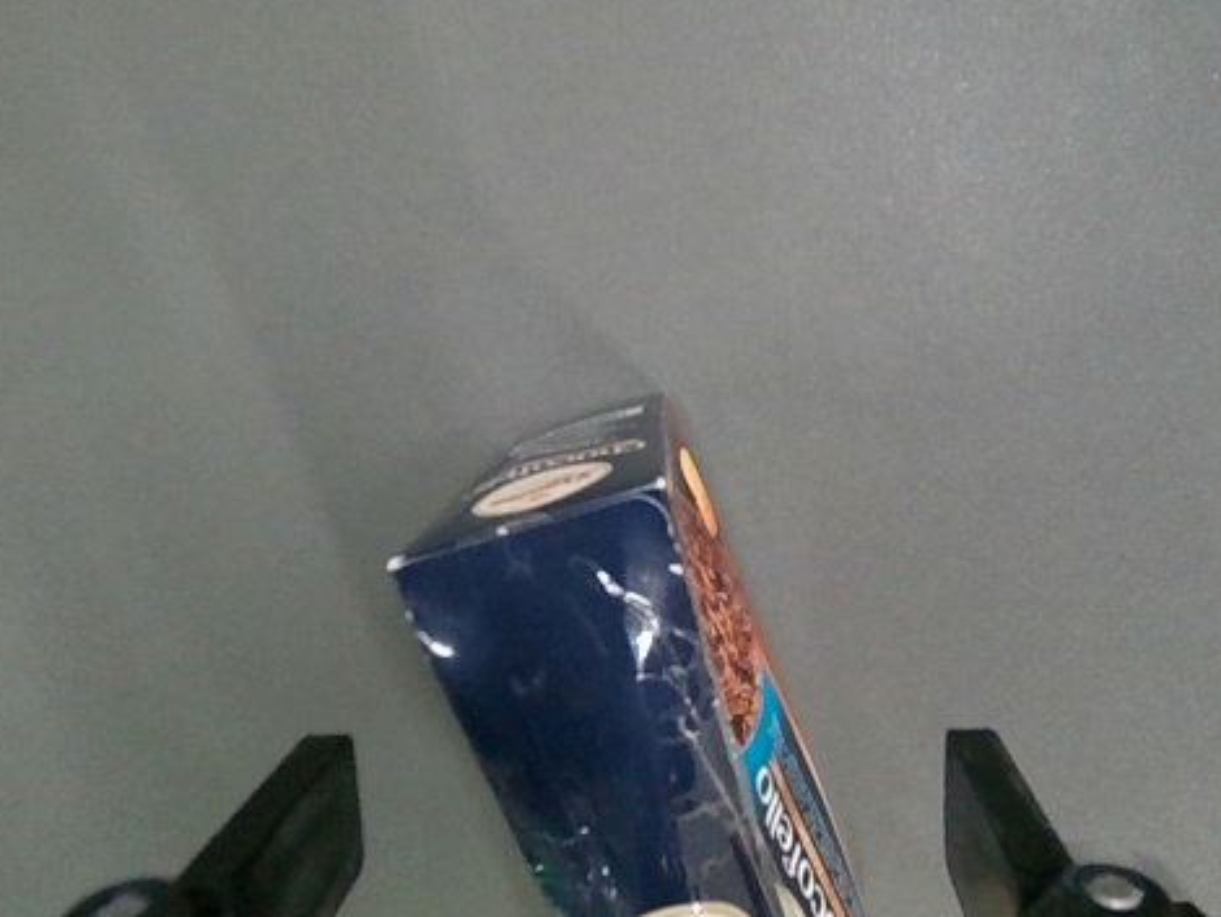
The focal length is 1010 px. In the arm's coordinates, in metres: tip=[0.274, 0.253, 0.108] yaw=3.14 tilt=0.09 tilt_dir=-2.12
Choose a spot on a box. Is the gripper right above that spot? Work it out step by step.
Box: pixel (632, 684)
Going straight down, the gripper lands at: (642, 733)
Offset right in the picture ~ 0.000 m
Offset up in the picture ~ 0.019 m
Picture right, in the arm's axes = (cos(yaw), sin(yaw)) = (cos(3.14), sin(3.14)) = (-1.000, 0.002)
Picture up, in the arm's axes = (-sin(yaw), cos(yaw)) = (-0.002, -1.000)
Move = offset right * picture right + offset up * picture up = 0.000 * (-1.000, 0.002) + 0.019 * (-0.002, -1.000) = (0.000, -0.019) m
New position = tip + move = (0.274, 0.253) + (0.000, -0.019) = (0.274, 0.234) m
Length of the move = sqrt(0.000**2 + (-0.019)**2) = 0.019 m
Lined up (within 0.02 m)? 0.019 < 0.02, so yes
